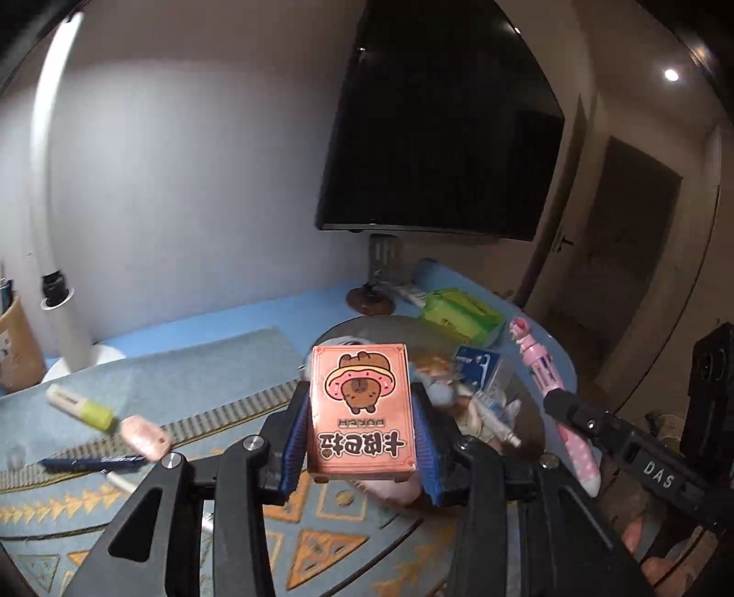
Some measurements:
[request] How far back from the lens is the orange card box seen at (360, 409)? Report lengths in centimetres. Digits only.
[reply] 10.5
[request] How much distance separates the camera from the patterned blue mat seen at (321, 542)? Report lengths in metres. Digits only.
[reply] 0.173
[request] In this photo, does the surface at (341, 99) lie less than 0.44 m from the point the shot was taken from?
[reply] yes
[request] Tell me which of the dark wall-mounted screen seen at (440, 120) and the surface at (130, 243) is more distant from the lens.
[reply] dark wall-mounted screen seen at (440, 120)
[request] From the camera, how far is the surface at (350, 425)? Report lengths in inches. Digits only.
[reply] 4.0
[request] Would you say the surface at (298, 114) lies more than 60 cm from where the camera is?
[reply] no
